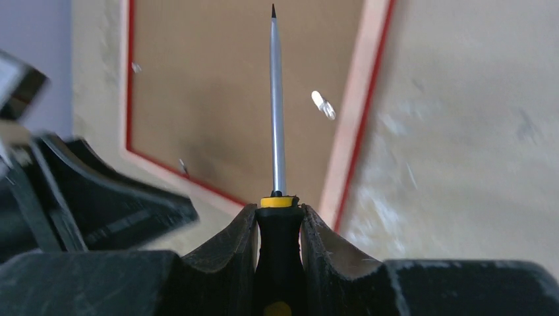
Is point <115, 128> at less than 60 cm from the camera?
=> Yes.
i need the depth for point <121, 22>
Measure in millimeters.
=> 395
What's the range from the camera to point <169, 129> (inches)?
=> 14.1
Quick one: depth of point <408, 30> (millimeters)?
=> 206
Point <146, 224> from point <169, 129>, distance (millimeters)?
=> 169
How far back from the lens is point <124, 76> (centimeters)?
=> 38.6
